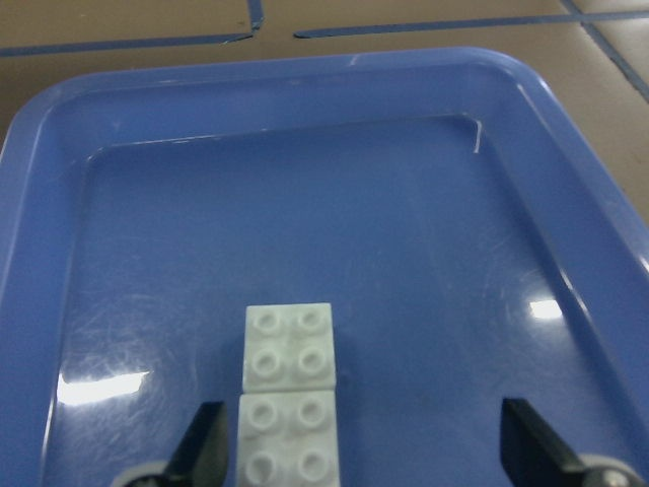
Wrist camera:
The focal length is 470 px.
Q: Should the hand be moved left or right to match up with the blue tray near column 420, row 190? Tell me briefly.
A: Right, that's it.
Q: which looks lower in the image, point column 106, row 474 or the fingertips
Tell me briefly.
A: Point column 106, row 474 is lower in the image.
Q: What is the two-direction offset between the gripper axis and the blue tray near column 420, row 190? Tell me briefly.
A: You'd move 36 millimetres to the right and 78 millimetres up.
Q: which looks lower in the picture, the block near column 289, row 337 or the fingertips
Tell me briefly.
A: In the picture, the fingertips appear lower than the block near column 289, row 337.
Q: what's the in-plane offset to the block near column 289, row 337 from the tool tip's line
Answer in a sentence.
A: 26 millimetres to the left and 23 millimetres up should do it.
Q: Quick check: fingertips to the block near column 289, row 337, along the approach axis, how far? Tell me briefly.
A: About 17 millimetres, forward only.
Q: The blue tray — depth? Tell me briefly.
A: About 242 millimetres from the camera.
